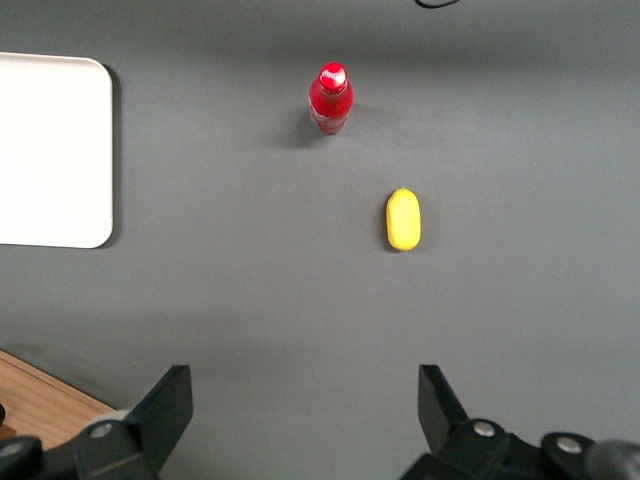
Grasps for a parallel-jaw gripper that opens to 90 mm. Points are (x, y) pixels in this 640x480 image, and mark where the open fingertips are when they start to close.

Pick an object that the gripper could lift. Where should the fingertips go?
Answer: [[299, 107], [366, 75]]

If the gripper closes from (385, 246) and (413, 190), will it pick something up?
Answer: Yes

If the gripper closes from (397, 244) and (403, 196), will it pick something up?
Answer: No

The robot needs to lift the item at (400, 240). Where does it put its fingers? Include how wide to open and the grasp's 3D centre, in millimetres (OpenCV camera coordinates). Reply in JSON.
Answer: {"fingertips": [[378, 219], [423, 217]], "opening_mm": 64, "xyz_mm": [107, -31, 543]}

